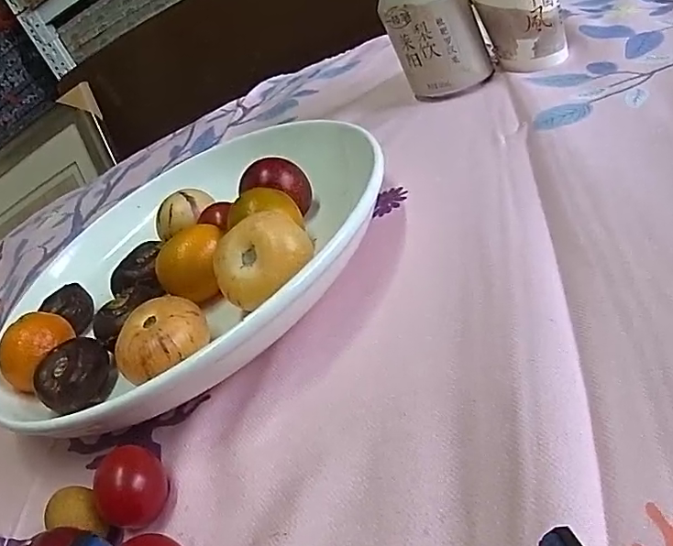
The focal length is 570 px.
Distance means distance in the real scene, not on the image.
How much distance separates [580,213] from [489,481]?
0.127m

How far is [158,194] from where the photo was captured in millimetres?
404

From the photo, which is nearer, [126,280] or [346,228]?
[346,228]

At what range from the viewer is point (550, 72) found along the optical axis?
0.357m

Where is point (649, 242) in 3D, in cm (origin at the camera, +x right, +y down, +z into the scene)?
(11.7, -1.6, 19.0)

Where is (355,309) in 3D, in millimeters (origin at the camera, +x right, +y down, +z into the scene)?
(8, 15, 239)

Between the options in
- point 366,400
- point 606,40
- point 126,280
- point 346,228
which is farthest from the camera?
point 606,40

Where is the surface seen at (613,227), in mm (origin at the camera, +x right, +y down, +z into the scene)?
(109, -22, 205)

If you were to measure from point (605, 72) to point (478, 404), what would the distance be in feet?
0.849

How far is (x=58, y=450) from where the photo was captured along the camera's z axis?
25.1 centimetres

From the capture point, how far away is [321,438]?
0.622 ft

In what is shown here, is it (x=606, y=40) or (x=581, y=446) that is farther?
(x=606, y=40)

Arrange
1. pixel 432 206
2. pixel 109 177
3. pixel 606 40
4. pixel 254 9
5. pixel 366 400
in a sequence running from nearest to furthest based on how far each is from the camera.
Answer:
1. pixel 366 400
2. pixel 432 206
3. pixel 606 40
4. pixel 109 177
5. pixel 254 9

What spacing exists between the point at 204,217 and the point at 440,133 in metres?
0.154

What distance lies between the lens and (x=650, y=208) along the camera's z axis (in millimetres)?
202

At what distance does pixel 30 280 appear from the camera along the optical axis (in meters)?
0.465

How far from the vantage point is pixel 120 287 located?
306mm

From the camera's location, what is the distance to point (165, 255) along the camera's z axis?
0.273m

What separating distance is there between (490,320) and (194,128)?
46.2 cm

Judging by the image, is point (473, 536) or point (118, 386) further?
point (118, 386)

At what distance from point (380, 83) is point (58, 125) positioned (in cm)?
98.9

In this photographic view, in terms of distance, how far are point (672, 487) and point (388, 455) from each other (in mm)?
88

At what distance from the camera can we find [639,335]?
162mm
